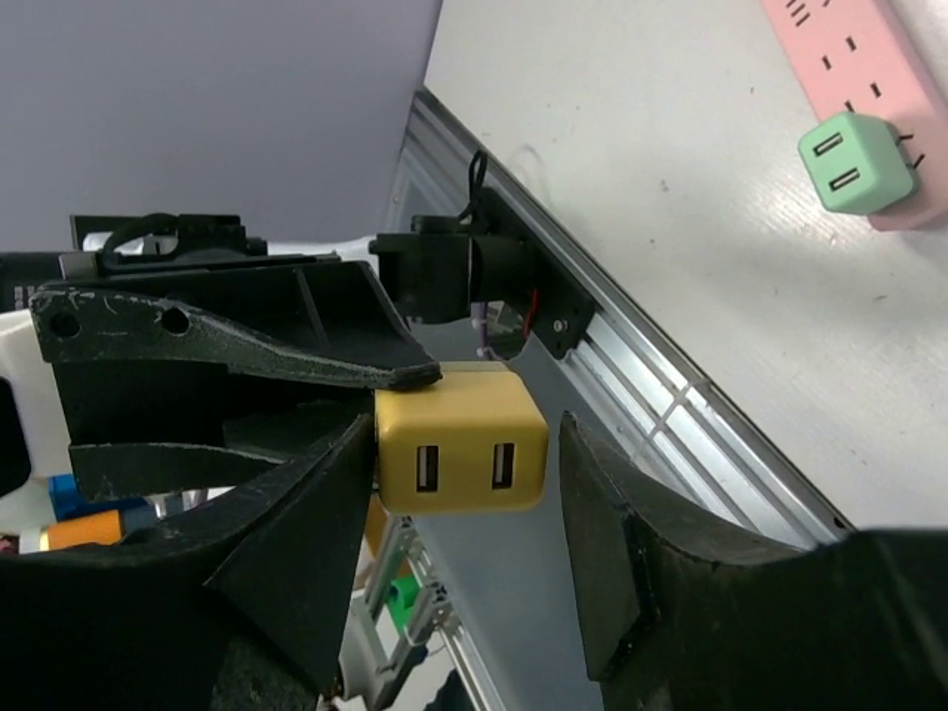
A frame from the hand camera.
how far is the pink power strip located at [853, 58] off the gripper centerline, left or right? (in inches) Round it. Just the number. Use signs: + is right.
7

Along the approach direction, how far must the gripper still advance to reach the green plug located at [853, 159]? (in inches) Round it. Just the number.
6

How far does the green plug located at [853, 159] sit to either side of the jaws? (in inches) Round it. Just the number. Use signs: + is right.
6

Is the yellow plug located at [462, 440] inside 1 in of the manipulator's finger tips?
yes

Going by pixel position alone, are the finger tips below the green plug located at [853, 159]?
yes

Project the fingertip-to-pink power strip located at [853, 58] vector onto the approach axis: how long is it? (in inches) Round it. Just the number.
8

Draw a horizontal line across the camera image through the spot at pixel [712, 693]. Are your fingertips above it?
yes

